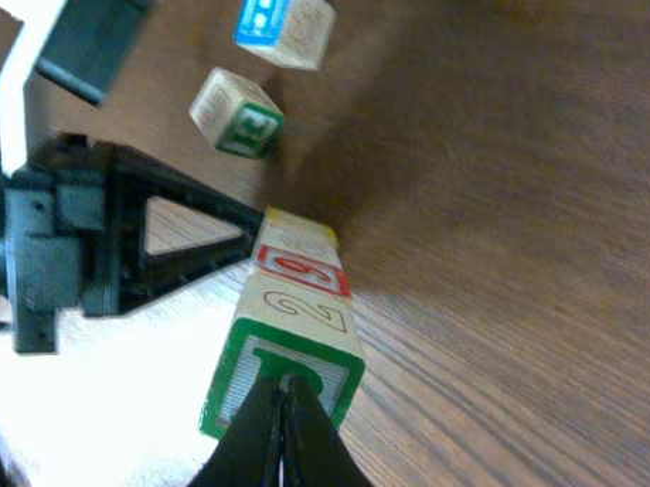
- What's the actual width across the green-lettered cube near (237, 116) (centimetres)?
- Looks like 4.4 centimetres.
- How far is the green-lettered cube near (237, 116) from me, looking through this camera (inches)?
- It's roughly 8.7 inches from the lens.
